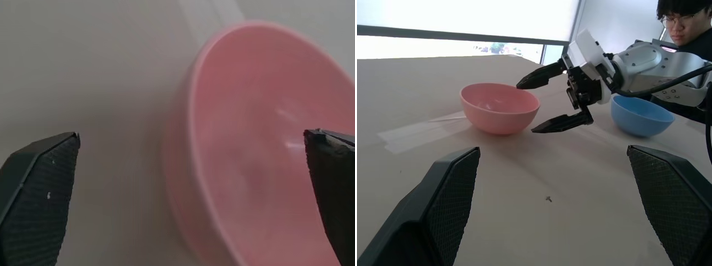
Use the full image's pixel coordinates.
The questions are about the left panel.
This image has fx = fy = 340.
- distance point [337, 97] and point [349, 116]
Answer in inches.
= 0.5
- Does point [252, 96] lie beyond 4 inches of the camera? (Y/N)
= Y
- how far away is point [349, 116] from the camera in this shot
Answer in inches.
= 8.4
